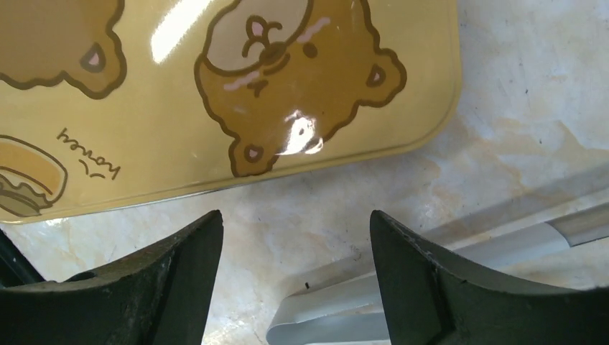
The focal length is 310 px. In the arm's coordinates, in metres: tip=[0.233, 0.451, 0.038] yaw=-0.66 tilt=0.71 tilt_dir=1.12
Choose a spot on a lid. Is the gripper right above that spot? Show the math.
Lid: pixel (174, 98)
Spot straight below the gripper: (303, 206)
Offset right in the picture ≈ -0.030 m
Offset up in the picture ≈ 0.052 m
Picture right, in the arm's axes = (cos(yaw), sin(yaw)) = (cos(-0.66), sin(-0.66)) = (0.790, -0.613)
Picture up, in the arm's axes = (-sin(yaw), cos(yaw)) = (0.613, 0.790)
Move = offset right · picture right + offset up · picture up = -0.030 · (0.790, -0.613) + 0.052 · (0.613, 0.790) = (0.008, 0.059) m
Target = tip + move = (0.233, 0.451) + (0.008, 0.059) = (0.241, 0.510) m
Distance to move = √(0.008² + 0.059²) = 0.060 m
Lined up (within 0.02 m)? 0.060 ≥ 0.02, so no
